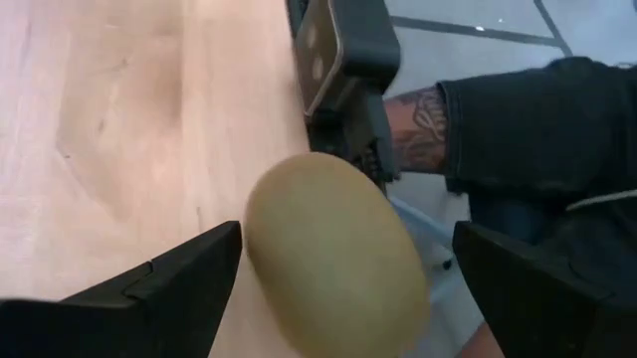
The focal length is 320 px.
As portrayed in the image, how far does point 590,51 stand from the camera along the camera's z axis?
179.5 cm

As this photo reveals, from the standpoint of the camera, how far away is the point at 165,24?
16.4cm

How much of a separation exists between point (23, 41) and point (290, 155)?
12.7 centimetres

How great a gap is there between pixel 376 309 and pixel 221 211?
0.246ft

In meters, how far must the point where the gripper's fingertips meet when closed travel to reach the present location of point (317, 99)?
0.06

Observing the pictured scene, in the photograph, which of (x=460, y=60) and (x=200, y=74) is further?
(x=460, y=60)

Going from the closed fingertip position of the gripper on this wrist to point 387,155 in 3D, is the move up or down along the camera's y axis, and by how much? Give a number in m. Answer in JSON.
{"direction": "up", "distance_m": 0.029}

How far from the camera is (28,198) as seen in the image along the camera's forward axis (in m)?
0.12

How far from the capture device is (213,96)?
0.15 m

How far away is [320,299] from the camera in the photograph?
92 millimetres

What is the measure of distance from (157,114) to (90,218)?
51 millimetres

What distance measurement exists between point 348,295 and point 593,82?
1.996ft

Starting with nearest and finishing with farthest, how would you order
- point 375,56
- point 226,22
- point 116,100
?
point 375,56
point 116,100
point 226,22

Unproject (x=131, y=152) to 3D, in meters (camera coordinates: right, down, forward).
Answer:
(-0.079, -0.012, 0.133)

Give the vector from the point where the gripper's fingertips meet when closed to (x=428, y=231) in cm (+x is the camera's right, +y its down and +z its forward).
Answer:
(31.3, 12.9, 86.3)

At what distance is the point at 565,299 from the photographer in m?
0.06

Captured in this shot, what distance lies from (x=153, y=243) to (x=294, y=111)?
0.285 ft

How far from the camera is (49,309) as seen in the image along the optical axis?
0.04 meters

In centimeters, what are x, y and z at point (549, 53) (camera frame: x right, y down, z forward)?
(121.0, -68.4, 168.7)

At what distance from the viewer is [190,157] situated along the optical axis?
139mm

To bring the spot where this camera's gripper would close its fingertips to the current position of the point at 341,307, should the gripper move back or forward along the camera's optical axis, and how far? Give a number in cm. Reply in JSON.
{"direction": "back", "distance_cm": 1.9}

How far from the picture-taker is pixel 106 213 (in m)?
0.12

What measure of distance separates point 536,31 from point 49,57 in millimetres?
2208

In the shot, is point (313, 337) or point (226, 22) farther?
point (226, 22)

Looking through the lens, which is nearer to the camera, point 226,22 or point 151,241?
point 151,241

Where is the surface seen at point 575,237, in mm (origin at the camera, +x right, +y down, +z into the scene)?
(378, 81, 473)

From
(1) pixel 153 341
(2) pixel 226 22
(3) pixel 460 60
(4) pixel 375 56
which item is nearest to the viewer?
(1) pixel 153 341
